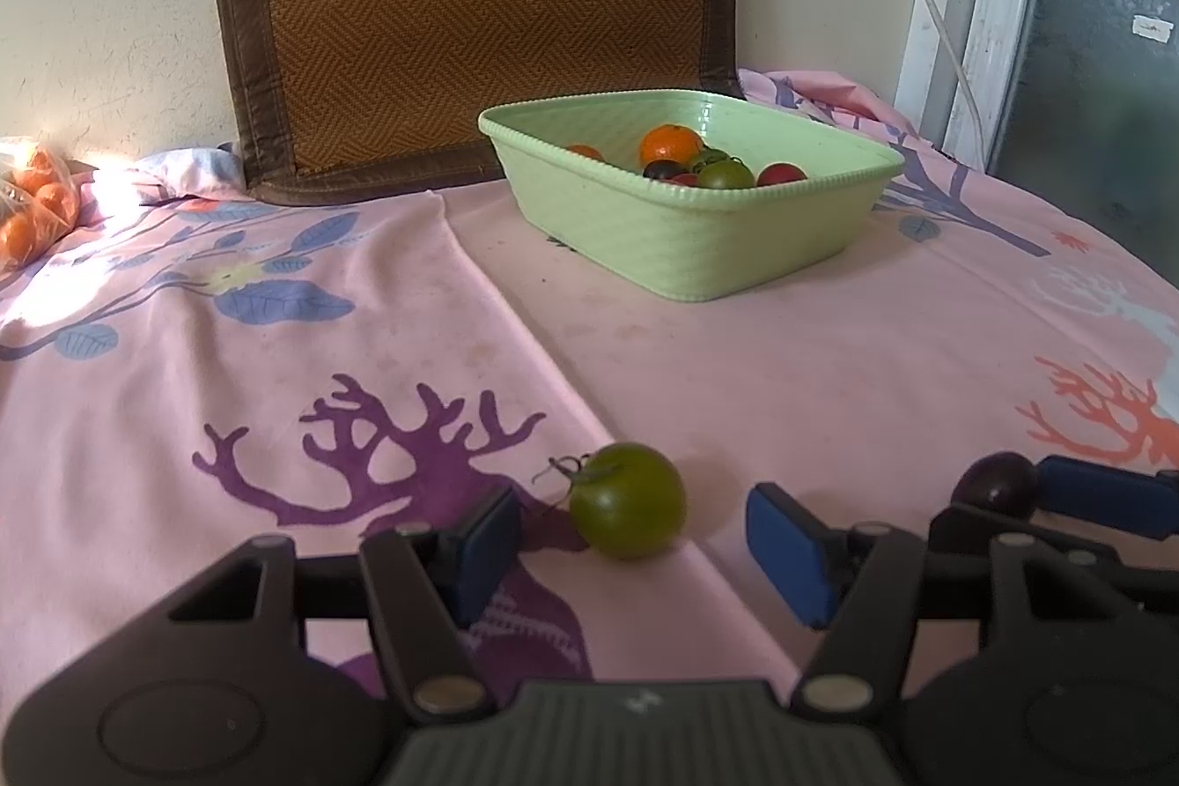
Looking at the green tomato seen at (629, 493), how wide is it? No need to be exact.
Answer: 3 cm
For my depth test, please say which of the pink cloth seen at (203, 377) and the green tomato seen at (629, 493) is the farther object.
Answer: The pink cloth
